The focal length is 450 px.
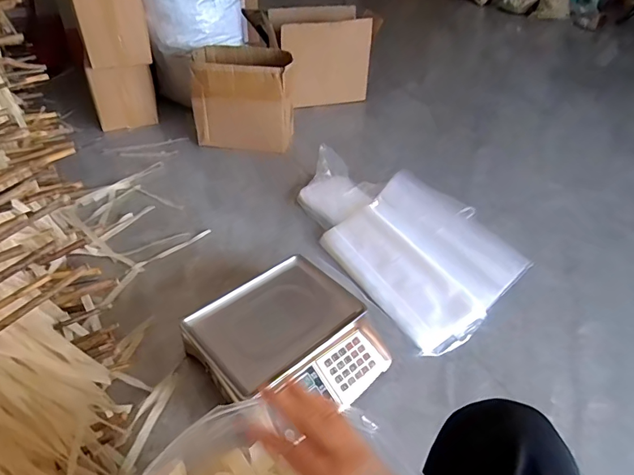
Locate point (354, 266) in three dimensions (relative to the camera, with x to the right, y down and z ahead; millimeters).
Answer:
(103, 78, 1220)

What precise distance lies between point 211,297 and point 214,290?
2.1 cm

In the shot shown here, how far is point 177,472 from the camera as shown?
457 mm

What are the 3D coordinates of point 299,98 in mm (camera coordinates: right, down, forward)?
(-84, -652, 2093)

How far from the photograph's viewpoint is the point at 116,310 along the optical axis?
1127 mm

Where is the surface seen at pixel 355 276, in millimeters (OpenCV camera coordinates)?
(104, 106, 1201)

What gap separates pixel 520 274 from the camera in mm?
1139

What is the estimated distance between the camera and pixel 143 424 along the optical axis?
0.865 m

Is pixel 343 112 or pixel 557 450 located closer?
pixel 557 450

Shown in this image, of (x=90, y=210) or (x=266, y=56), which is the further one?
(x=266, y=56)

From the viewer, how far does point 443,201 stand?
4.210ft

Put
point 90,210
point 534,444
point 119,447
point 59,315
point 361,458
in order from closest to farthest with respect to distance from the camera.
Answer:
point 361,458
point 534,444
point 119,447
point 59,315
point 90,210

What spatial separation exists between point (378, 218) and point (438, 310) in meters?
0.340

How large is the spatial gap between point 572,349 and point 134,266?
3.635 ft

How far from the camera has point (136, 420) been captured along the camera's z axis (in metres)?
0.869

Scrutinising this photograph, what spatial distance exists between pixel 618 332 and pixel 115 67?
179.9cm

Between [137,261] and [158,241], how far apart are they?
0.088 m

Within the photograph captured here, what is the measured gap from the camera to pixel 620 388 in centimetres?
97.0

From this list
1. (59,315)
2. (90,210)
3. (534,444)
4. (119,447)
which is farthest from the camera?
(90,210)

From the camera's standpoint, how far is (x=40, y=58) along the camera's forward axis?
7.394ft

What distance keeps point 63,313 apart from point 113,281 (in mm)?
118

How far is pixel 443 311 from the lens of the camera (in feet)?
3.586

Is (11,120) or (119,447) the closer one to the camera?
(119,447)
